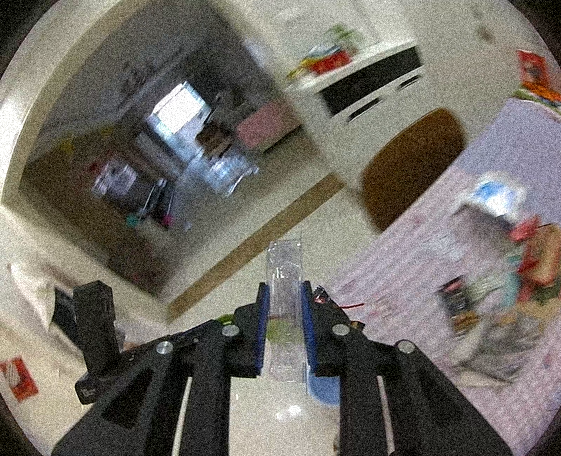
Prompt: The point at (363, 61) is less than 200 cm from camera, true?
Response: Yes.

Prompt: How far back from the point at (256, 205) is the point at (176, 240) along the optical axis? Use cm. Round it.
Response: ~62 cm.

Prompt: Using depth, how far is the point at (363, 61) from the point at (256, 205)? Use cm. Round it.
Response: ~164 cm.

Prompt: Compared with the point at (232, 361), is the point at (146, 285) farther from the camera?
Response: Yes.

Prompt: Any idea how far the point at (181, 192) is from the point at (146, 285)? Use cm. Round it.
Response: ~214 cm.

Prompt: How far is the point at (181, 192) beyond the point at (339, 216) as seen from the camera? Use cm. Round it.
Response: ~250 cm.

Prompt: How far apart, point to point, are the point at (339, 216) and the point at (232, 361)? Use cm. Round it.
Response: ~148 cm.

